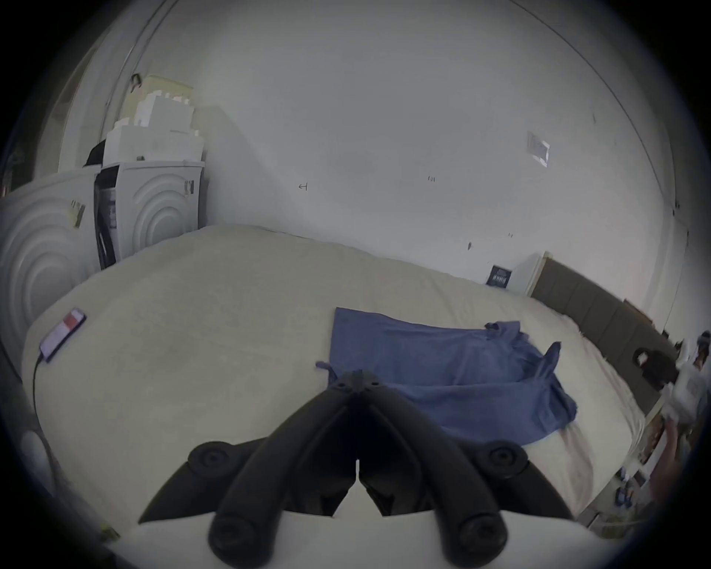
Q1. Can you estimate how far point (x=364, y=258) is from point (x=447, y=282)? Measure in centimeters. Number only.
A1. 40.6

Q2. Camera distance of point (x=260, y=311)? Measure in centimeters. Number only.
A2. 41.6

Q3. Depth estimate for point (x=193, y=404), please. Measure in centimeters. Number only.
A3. 19.7

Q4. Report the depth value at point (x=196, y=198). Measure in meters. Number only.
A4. 0.882

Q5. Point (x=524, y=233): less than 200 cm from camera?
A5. yes

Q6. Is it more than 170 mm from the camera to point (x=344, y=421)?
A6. no

